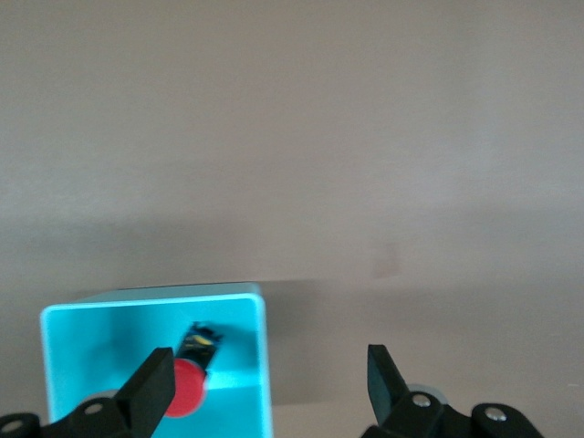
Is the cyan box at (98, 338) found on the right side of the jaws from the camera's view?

no

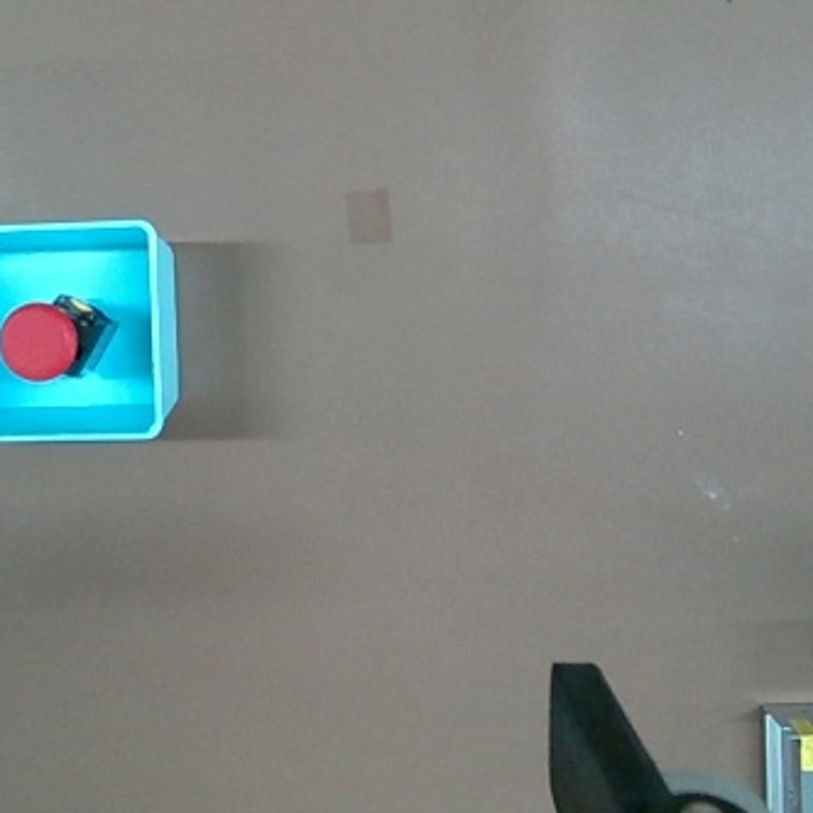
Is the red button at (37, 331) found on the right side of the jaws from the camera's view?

no

